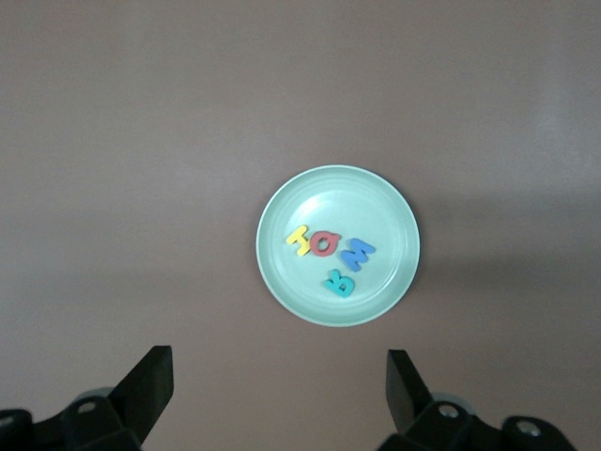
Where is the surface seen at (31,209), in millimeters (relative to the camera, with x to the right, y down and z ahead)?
(-392, -28, 519)

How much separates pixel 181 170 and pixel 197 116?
75mm

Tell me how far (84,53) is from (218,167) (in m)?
0.240

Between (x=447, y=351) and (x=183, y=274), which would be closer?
(x=447, y=351)

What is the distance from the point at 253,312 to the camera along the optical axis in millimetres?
495

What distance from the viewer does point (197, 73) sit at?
1.539 feet

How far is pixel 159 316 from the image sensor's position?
51.3 centimetres

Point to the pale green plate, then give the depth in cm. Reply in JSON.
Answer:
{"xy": [376, 201], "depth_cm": 44.9}

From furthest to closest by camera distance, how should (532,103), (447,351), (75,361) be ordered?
(75,361) > (447,351) > (532,103)

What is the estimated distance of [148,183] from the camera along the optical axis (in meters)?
0.493

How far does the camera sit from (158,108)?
0.480 meters

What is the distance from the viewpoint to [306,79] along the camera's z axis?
45.3cm

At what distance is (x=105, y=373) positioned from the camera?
53.3 cm

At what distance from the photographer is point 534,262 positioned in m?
0.441

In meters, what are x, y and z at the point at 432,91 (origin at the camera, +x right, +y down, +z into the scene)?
(0.155, -0.166, 0.435)

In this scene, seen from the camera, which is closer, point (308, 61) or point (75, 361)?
point (308, 61)

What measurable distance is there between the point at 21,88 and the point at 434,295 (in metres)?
0.626

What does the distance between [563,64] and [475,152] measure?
135 millimetres
